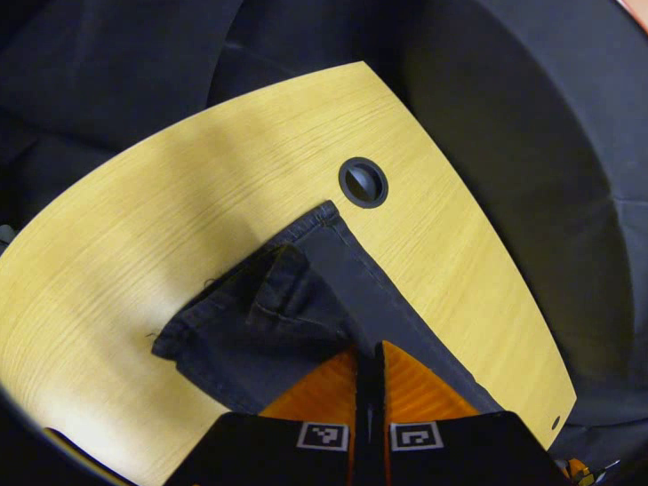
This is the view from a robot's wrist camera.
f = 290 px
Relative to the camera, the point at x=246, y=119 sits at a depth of 242 mm.
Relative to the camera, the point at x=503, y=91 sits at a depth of 201 mm.
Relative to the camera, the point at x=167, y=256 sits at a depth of 194 mm.
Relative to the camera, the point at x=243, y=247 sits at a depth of 221 mm.
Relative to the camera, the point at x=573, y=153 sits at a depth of 189 mm.
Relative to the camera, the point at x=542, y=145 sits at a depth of 211 mm.
